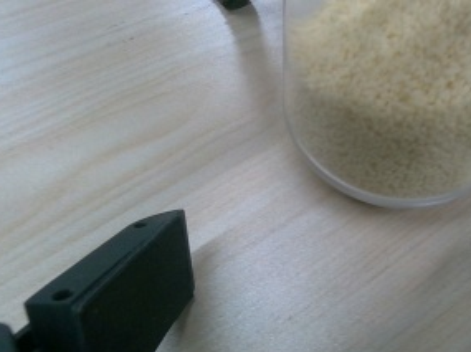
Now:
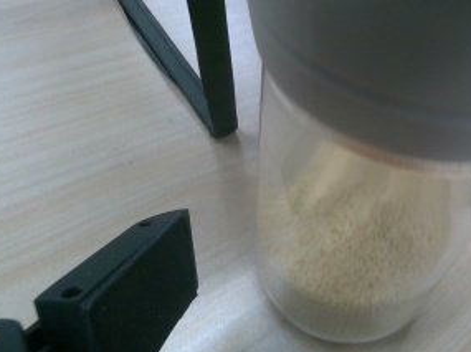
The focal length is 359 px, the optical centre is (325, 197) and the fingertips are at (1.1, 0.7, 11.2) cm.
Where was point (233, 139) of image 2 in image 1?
[250, 10]
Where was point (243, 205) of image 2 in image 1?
[267, 76]
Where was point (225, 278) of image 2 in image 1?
[249, 152]
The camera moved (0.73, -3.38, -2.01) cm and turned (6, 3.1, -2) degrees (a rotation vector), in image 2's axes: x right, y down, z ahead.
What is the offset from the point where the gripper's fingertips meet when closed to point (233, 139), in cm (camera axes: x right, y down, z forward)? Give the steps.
Same point in image 1: (250, 10)
Lens distortion: small
With the camera's turn undone = (250, 10) rotated by (-6, -3.1, 2) degrees = (239, 51)
Shift in y = 51 - 139 = -88 px
Pixels from centre = 51 - 197 = -146 px
Depth = (focal length · move down - pixels from centre · move ahead) / shift = (359 · (-3.38) - (-146) · (-2.01)) / (-88) = (-1213.42 - 293.46) / (-88) = -1506.88 / (-88) = 17.1 cm
Right of the camera = (x - centre x) · depth / focal length = (233 - 325) · 17.1 / 359 = -4.4 cm
Down from the camera = (y - centre y) · depth / focal length = (139 - 197) · 17.1 / 359 = -2.8 cm
Offset = (right, down, depth) - fingertips = (-4.4, -2.8, 17.1) - (1.1, 0.7, 11.2) = (-5.5, -3.5, 5.9) cm
Between the fingers? no
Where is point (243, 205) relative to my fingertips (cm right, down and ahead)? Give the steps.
Same point in image 1: (267, 76)
Lens distortion: small
With the camera's turn undone = (267, 76) rotated by (-6, -3.1, 2) degrees = (252, 113)
Shift in y = 113 - 205 = -92 px
Pixels from centre = 113 - 197 = -84 px
Depth = (focal length · move down - pixels from centre · move ahead) / shift = (359 · (-3.38) - (-84) · (-2.01)) / (-92) = (-1213.42 - 168.84) / (-92) = -1382.26 / (-92) = 15.0 cm
Right of the camera = (x - centre x) · depth / focal length = (243 - 325) · 15.0 / 359 = -3.4 cm
Down from the camera = (y - centre y) · depth / focal length = (205 - 197) · 15.0 / 359 = 0.3 cm
Offset = (right, down, depth) - fingertips = (-3.4, 0.3, 15.0) - (1.1, 0.7, 11.2) = (-4.5, -0.4, 3.8) cm
Between the fingers? no
